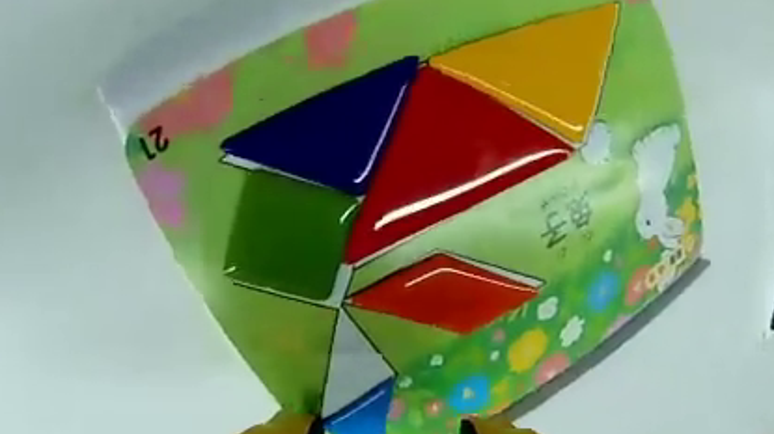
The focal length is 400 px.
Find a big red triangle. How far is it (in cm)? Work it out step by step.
Pixel: (459, 149)
Endpoints: (407, 101), (462, 211)
Apparent span = sqrt((462 - 407)^2 + (211 - 101)^2) = 123 px
True span ≈ 3.8 cm
Distance = focal length * true span / apparent span = 400 * 3.8 / 123 = 12.4 cm
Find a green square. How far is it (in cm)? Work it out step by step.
Pixel: (290, 233)
Endpoints: (234, 222), (342, 252)
Apparent span = sqrt((342 - 234)^2 + (252 - 222)^2) = 112 px
True span ≈ 3.3 cm
Distance = focal length * true span / apparent span = 400 * 3.3 / 112 = 11.8 cm
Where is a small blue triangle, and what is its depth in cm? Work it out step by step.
Pixel: (327, 140)
Endpoints: (316, 96), (361, 193)
Apparent span = sqrt((361 - 316)^2 + (193 - 96)^2) = 107 px
True span ≈ 3.1 cm
Distance = focal length * true span / apparent span = 400 * 3.1 / 107 = 11.6 cm
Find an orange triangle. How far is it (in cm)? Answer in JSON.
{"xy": [541, 67], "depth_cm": 11.8}
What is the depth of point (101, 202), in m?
0.118
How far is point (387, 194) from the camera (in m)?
0.116
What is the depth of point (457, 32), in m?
0.109
